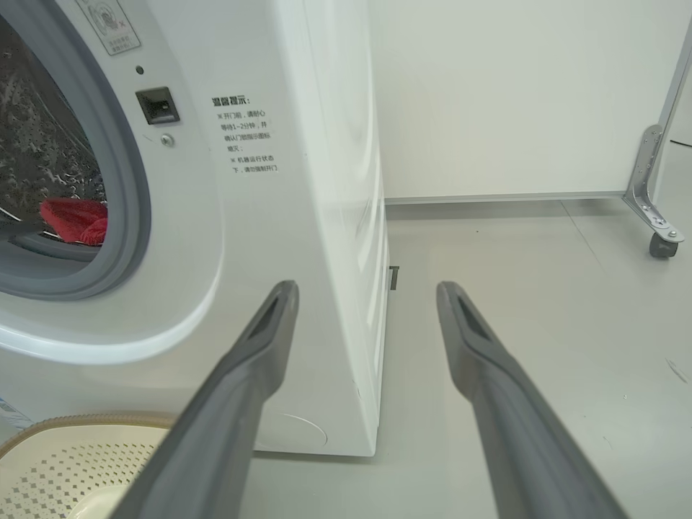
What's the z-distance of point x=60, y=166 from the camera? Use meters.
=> About 0.539 meters.
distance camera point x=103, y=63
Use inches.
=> About 7.9 inches.
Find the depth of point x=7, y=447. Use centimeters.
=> About 38.2 centimeters.
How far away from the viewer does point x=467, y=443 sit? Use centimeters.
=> About 45.4 centimeters.
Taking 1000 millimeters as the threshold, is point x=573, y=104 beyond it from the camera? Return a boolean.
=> False
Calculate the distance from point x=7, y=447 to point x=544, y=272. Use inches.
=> About 33.8 inches.
